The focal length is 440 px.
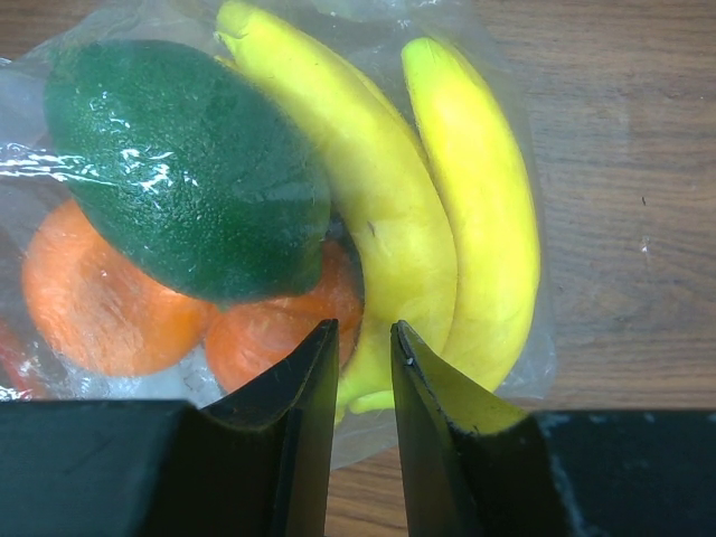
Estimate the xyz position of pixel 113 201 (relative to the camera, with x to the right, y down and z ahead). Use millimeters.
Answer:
(-60, -17, 103)

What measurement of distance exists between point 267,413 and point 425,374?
37 millimetres

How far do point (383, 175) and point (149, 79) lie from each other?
2.71 inches

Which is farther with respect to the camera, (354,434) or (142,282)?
(354,434)

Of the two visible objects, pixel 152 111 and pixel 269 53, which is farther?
pixel 269 53

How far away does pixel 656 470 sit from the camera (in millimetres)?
31

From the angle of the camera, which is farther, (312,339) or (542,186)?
(542,186)

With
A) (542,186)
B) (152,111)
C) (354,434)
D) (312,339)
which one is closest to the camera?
(152,111)

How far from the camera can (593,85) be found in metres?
0.194

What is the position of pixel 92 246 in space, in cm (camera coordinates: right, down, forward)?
(-9.0, -0.9, 14.3)

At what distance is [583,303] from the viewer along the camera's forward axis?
8.57 inches

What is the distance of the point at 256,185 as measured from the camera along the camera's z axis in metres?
0.111

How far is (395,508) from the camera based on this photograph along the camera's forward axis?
26.1 centimetres

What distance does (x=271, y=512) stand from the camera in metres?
0.065

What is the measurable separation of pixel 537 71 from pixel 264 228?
0.153 meters

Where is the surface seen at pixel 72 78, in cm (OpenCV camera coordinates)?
(-6.7, -4.5, 9.9)

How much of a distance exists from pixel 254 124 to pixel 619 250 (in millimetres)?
181

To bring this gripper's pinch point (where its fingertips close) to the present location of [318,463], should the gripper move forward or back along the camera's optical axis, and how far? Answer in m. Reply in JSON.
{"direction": "back", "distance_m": 0.047}

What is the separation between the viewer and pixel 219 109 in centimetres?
10.7

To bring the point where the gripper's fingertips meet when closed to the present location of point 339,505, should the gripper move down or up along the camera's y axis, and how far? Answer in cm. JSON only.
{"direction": "down", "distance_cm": 12.2}

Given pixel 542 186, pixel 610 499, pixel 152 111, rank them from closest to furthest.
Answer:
1. pixel 610 499
2. pixel 152 111
3. pixel 542 186

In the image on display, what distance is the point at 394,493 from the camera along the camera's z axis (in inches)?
10.20

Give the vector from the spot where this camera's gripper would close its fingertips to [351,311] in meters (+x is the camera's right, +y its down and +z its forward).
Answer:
(-0.004, -0.005, 0.004)

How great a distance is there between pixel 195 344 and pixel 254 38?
10.4 centimetres

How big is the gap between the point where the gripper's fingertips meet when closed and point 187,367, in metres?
0.066

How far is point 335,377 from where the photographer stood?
0.447ft

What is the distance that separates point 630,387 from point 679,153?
117 mm
